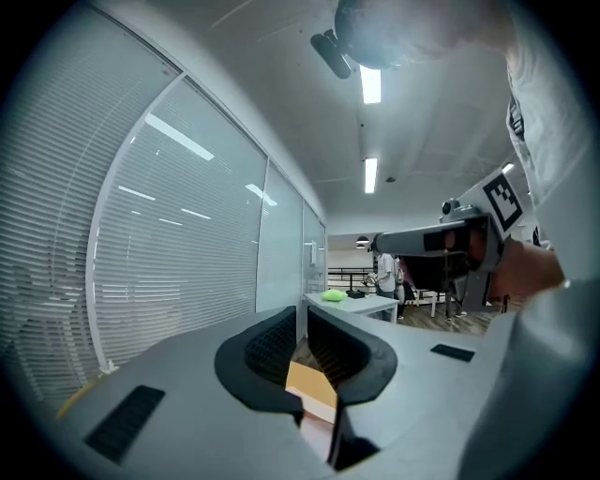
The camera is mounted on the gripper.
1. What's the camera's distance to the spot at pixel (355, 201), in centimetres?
330 centimetres
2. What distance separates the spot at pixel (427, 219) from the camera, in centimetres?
262 centimetres
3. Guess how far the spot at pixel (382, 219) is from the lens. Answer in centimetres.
305 centimetres
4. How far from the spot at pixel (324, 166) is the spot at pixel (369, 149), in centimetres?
83 centimetres
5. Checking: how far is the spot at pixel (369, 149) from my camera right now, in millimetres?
1990 millimetres
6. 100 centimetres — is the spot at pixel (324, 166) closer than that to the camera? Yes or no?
no
